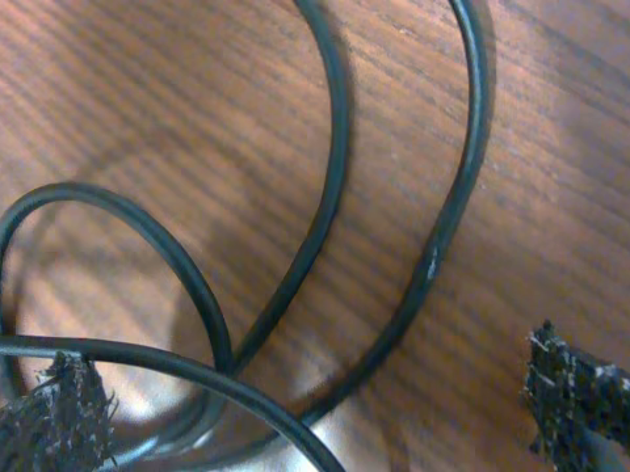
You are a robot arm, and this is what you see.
[request] Estimate the real-world distance between the surface at (x=244, y=156) and the surface at (x=72, y=294). Report lengths in m. Number only.
[reply] 0.066
[request] Depth estimate for the surface at (x=326, y=222), please. Report lengths in m. Number only.
[reply] 0.112
[request] Tell me how far into the scene the surface at (x=429, y=72) sits, measured from the camera. Report lengths in m. Number only.
[reply] 0.114
